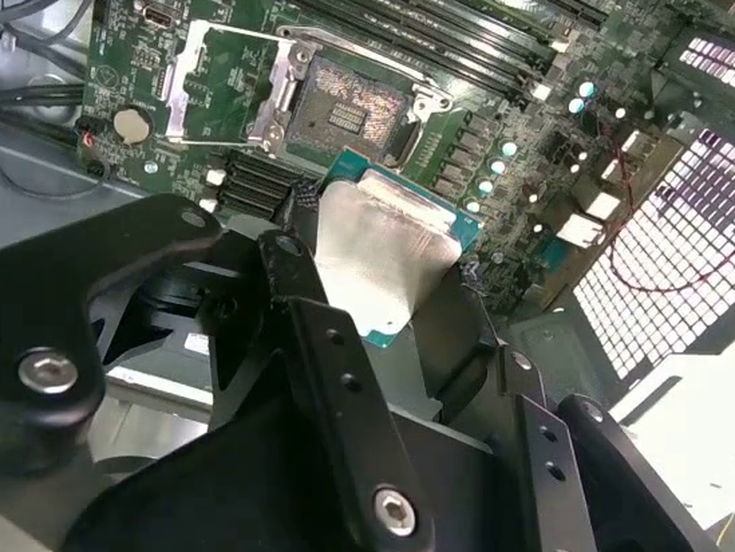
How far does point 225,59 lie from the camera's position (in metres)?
0.283

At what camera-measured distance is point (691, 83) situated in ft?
0.871

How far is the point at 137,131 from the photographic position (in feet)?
0.981

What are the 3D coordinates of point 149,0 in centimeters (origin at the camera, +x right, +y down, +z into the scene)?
(-11.1, -14.0, 26.4)

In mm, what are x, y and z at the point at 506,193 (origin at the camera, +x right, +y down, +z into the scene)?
(85, -51, 332)

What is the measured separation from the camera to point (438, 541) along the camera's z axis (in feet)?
0.224

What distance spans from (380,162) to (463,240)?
177 millimetres

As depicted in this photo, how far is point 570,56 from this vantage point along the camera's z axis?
0.286m

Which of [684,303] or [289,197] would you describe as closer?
[289,197]

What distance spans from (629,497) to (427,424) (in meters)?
0.040

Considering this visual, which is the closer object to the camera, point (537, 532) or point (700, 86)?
point (537, 532)

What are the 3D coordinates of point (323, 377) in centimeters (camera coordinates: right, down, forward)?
(-0.6, 1.4, 7.5)

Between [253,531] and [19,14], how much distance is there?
0.803 ft

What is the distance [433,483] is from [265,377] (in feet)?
0.106

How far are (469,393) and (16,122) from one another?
0.328 m

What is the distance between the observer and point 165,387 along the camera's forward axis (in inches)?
8.50

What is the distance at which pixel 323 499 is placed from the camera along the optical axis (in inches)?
2.49

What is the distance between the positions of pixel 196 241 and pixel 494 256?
28.5cm

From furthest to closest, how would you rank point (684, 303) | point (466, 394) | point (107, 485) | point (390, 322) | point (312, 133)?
point (312, 133), point (684, 303), point (390, 322), point (466, 394), point (107, 485)

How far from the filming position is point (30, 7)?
0.701 ft

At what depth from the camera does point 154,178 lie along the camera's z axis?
0.322m

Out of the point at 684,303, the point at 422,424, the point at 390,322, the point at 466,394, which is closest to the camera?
the point at 422,424

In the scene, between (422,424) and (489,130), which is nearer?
(422,424)
